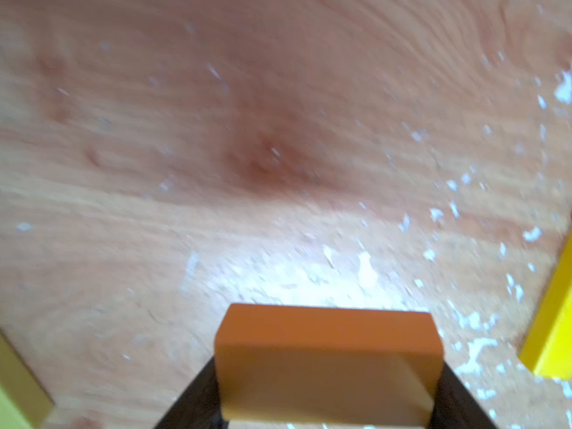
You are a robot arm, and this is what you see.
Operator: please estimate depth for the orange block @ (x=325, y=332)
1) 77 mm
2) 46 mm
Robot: 1
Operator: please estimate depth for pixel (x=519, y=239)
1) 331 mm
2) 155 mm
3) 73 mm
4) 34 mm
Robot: 2
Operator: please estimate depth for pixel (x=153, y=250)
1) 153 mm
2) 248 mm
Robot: 1
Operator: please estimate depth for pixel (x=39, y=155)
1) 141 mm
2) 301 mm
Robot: 1
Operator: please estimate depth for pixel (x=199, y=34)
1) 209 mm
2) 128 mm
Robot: 2
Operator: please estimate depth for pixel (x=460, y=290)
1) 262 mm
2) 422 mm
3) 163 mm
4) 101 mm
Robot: 3
